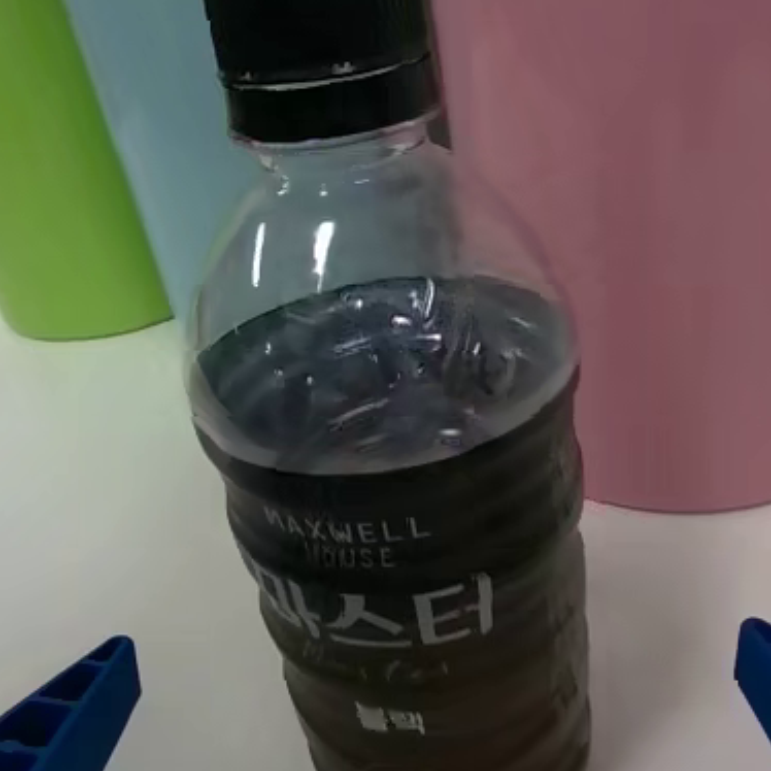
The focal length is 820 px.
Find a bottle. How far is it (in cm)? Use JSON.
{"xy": [384, 400], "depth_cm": 11.8}
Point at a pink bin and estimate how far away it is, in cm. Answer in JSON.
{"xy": [710, 56], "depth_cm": 19.9}
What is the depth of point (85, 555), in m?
0.298
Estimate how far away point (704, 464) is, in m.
0.266
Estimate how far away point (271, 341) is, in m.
0.121
